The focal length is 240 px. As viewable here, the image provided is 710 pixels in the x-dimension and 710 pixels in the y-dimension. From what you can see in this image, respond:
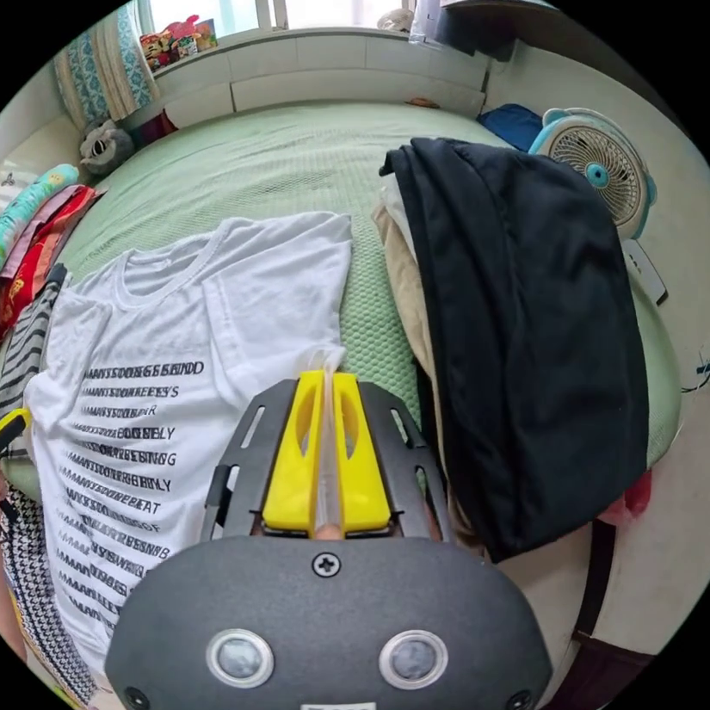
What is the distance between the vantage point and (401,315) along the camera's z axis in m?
0.181

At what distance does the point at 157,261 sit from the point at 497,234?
0.397m

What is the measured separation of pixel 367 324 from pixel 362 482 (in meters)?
0.169

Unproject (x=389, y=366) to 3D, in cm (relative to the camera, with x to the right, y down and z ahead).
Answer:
(3.0, 0.9, 20.5)

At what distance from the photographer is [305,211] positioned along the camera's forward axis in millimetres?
294

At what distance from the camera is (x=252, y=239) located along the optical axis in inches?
10.19

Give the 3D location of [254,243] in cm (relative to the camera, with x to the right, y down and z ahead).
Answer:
(-11.7, -13.5, 25.8)

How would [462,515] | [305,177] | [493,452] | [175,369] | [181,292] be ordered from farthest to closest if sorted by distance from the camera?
[305,177], [181,292], [175,369], [462,515], [493,452]

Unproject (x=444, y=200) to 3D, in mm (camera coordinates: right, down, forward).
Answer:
(63, -109, 145)

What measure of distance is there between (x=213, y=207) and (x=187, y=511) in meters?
0.409

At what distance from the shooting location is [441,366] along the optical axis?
126 millimetres

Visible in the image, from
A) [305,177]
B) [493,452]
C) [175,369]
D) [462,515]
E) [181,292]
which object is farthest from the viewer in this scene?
[305,177]

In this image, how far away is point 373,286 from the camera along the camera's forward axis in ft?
0.776

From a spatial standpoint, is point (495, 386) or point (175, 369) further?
point (175, 369)

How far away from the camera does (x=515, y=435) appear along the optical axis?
0.088m

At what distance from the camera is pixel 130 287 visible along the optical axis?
0.793 feet

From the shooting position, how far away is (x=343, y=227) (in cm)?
25.2

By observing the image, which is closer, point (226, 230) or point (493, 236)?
point (493, 236)

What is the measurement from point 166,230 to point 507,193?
44.9 centimetres

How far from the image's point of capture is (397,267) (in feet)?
0.648

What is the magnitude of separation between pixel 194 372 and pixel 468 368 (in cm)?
22.9

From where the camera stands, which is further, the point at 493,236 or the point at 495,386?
the point at 493,236

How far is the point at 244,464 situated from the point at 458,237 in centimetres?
16.5
